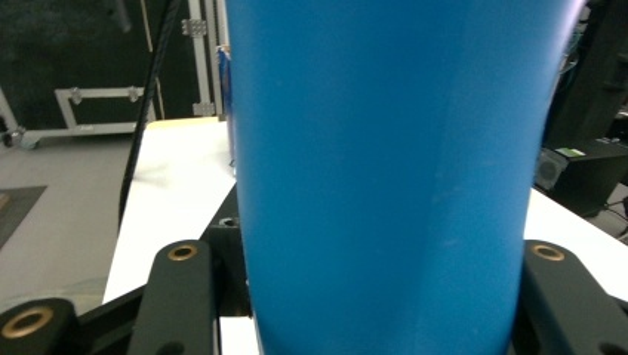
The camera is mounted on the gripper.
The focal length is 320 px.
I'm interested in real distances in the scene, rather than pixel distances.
| dist point x=191, y=82 to point x=108, y=98 | 1.6 ft. |
| point x=191, y=82 observed depth | 5.6 ft. |
| measured depth of point x=142, y=145 | 1.7 ft. |
| farther one between point x=79, y=110 and point x=468, y=227 | Point x=79, y=110. |
| range to point x=108, y=98 | 5.7 ft. |
| point x=67, y=209 z distance from camera | 4.8 ft. |
